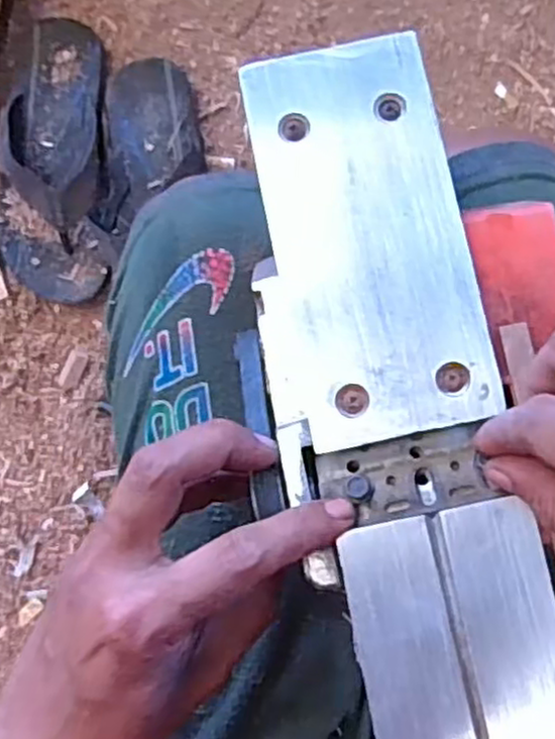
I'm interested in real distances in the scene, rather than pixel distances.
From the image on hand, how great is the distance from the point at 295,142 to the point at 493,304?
0.104 meters

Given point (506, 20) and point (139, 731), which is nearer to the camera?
point (139, 731)

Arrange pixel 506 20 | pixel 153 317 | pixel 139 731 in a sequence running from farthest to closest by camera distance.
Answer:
pixel 506 20
pixel 153 317
pixel 139 731

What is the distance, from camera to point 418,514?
27.5cm

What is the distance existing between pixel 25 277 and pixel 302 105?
0.537 meters

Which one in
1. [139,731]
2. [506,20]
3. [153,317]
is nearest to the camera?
[139,731]

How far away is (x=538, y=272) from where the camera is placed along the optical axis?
0.295 m

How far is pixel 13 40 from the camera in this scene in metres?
0.817

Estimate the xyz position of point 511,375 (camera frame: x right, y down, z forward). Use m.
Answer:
(0.092, 0.002, 0.283)

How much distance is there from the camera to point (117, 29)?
805mm

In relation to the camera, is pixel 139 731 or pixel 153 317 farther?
pixel 153 317

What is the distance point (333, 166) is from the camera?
0.992 feet

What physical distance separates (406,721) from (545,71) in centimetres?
65.6

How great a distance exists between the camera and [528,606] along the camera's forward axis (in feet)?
0.861

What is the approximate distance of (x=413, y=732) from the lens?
26.1 centimetres

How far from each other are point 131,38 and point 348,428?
0.658 metres

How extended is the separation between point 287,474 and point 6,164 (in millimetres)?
614

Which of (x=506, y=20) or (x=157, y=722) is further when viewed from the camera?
(x=506, y=20)

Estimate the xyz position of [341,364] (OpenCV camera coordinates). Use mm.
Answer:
(26, -2, 289)

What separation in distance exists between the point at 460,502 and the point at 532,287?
93 mm

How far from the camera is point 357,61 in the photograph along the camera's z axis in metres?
0.308

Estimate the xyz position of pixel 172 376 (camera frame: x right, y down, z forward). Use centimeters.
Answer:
(-4.9, 0.3, 36.2)

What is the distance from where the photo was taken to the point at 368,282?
0.291 meters
